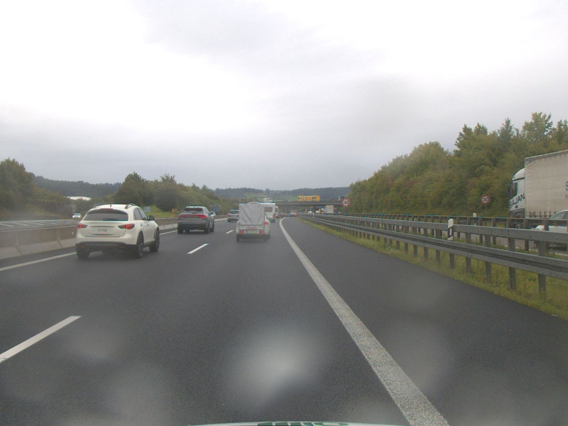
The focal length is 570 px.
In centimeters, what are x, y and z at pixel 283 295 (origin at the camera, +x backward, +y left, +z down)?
(-1039, 2, 143)

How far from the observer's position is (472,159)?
216 feet

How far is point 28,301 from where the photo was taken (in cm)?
948

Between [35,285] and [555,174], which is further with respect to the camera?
[555,174]

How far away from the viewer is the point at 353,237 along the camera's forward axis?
104 ft

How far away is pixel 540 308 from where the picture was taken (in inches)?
375

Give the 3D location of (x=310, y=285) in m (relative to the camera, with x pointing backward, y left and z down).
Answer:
(-11.80, -0.54, 1.42)

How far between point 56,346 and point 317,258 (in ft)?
42.3

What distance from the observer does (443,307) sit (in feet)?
30.6

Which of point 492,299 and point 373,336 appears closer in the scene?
point 373,336

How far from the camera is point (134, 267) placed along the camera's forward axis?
1503 cm

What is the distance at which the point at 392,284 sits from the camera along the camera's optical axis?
12.2 metres

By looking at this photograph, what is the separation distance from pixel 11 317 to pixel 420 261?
12016 mm

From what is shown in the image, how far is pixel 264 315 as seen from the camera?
27.5 ft

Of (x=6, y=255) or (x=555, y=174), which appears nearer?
(x=6, y=255)

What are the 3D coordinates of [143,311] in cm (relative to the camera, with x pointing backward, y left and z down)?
(-857, 211, 141)

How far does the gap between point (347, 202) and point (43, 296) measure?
137ft

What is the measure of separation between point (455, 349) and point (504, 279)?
723cm

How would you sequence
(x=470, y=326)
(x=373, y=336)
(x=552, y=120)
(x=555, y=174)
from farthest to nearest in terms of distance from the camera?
(x=552, y=120) > (x=555, y=174) > (x=470, y=326) > (x=373, y=336)

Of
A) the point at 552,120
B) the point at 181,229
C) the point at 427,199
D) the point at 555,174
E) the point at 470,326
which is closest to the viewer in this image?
the point at 470,326

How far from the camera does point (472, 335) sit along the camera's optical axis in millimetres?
7217

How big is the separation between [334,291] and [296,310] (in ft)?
7.21

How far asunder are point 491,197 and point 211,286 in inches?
2063
